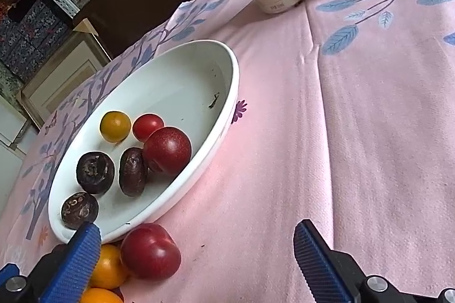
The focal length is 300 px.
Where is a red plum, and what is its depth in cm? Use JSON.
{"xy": [150, 257], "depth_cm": 17.4}
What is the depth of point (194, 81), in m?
0.32
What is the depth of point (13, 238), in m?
0.41
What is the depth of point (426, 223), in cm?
10.5
